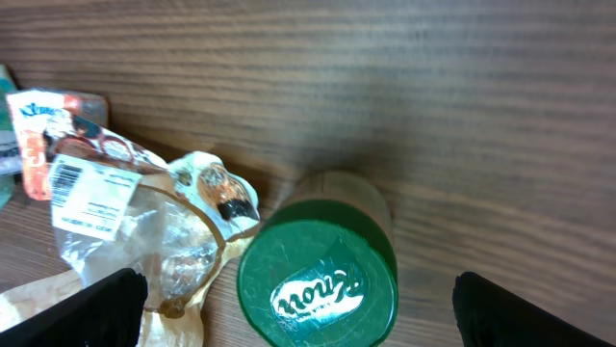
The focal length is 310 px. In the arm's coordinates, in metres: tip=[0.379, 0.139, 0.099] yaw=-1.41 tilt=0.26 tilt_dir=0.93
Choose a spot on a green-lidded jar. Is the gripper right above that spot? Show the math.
Green-lidded jar: pixel (318, 278)
Spot straight below the gripper: (316, 251)
Offset right in the picture: about 0.001 m
Offset up in the picture: about -0.010 m
Picture right, in the arm's axes = (cos(yaw), sin(yaw)) = (cos(-1.41), sin(-1.41)) = (0.160, -0.987)
Picture up, in the arm's axes = (-sin(yaw), cos(yaw)) = (0.987, 0.160)
Move = offset right * picture right + offset up * picture up = 0.001 * (0.160, -0.987) + (-0.010) * (0.987, 0.160) = (-0.010, -0.003) m
Target = tip + move = (0.379, 0.139) + (-0.010, -0.003) = (0.369, 0.136) m
Distance to move = sqrt((-0.010)^2 + (-0.003)^2) = 0.010 m
Lined up (within 0.02 m)? 0.010 < 0.02, so yes
